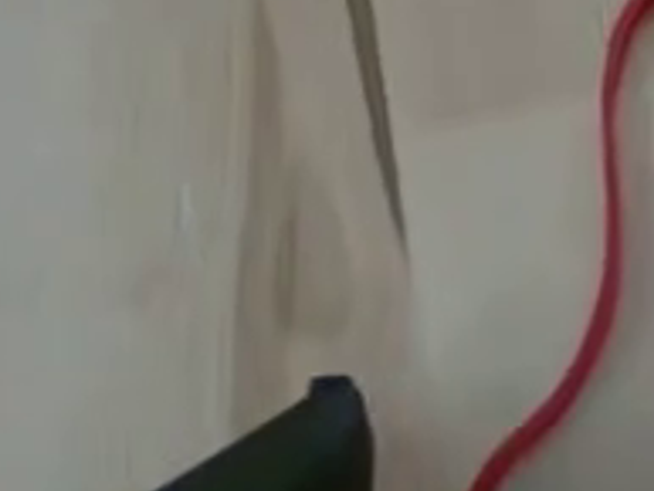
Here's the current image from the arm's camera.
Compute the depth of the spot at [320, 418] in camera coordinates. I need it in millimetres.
97
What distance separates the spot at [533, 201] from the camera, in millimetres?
118
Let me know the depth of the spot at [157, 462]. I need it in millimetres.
122
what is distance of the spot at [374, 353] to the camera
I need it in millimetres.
118
